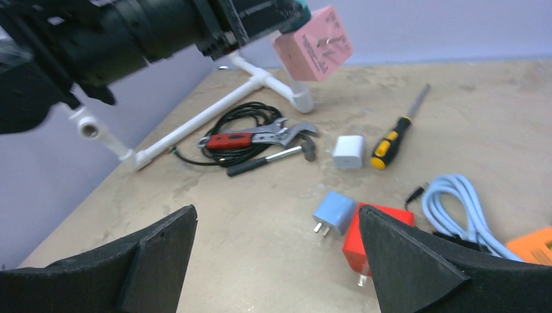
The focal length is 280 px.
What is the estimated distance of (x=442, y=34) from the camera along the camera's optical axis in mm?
507

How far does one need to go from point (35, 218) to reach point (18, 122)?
552 mm

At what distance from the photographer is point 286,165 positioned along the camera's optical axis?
18.99 inches

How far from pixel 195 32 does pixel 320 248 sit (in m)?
0.28

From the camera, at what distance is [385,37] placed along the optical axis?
1.851 ft

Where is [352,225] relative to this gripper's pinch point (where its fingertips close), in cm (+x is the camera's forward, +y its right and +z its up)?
(15.1, 7.7, -4.3)

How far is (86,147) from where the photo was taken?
0.67 metres

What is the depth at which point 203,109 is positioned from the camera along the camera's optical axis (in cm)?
73.5

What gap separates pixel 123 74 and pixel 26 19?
66 mm

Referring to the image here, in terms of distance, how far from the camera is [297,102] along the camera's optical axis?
53.4cm

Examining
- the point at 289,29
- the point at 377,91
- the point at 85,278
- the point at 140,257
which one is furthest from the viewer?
the point at 377,91

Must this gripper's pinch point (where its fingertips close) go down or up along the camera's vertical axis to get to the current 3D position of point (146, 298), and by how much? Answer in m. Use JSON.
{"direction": "down", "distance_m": 0.019}

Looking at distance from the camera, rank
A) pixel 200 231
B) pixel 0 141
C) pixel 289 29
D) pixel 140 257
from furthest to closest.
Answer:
pixel 0 141
pixel 200 231
pixel 289 29
pixel 140 257

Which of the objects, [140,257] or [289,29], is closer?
[140,257]

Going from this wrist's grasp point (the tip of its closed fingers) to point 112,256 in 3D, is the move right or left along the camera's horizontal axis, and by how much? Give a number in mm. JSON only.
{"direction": "left", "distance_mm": 44}

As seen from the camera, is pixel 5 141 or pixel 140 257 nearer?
pixel 140 257

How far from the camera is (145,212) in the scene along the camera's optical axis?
542 mm

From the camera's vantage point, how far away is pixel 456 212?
32.4 centimetres

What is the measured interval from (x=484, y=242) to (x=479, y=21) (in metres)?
0.39

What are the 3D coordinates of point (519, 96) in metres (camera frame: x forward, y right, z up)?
(0.396, 0.337, 0.091)

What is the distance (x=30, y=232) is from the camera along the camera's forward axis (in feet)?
2.00

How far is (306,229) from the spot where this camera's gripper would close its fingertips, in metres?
0.25

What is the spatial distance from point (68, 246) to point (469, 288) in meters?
0.70

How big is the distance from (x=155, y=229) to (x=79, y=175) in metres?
0.71

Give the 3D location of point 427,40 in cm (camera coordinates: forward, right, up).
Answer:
(52.6, 27.4, 22.6)

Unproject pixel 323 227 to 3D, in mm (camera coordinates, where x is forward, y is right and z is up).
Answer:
(378, 56, -89)

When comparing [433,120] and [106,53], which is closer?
[106,53]
